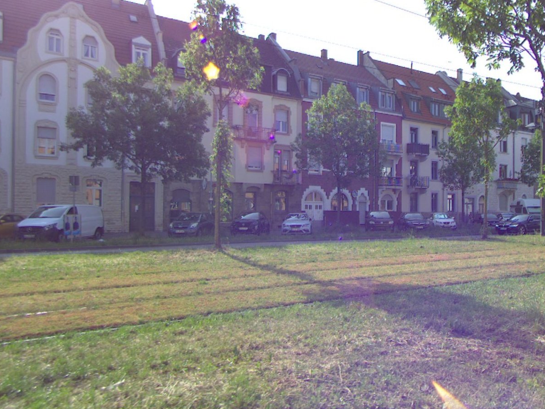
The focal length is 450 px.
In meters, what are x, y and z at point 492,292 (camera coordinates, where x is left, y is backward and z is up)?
(-3.57, -6.95, -1.37)

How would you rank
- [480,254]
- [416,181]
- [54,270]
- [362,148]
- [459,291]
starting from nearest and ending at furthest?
[459,291] < [54,270] < [480,254] < [362,148] < [416,181]

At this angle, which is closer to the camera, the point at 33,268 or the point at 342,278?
the point at 342,278

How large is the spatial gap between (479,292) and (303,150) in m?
26.8

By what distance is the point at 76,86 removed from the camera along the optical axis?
31869 mm

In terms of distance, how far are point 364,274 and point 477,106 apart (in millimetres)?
13339

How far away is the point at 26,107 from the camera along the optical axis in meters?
30.6

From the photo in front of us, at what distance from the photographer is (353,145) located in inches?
1344

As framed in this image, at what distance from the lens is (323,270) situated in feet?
32.9

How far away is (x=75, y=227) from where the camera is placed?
21.1m

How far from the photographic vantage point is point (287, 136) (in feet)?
129

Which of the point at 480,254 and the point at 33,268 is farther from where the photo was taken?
the point at 480,254

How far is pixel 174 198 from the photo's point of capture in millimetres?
39780

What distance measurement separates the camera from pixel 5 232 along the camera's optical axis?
65.6 ft

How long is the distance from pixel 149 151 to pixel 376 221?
15201mm

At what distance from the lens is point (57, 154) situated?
103 feet

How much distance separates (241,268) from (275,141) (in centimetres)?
2892

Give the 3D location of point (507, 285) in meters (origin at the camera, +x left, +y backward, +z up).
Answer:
(-4.16, -7.56, -1.37)

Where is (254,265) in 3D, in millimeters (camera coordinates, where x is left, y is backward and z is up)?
(401, -10927, -1424)

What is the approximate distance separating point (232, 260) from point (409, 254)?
208 inches

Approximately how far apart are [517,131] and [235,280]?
56.7 meters

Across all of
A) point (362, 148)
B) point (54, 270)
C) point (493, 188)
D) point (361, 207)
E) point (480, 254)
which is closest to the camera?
point (54, 270)

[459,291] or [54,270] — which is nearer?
[459,291]
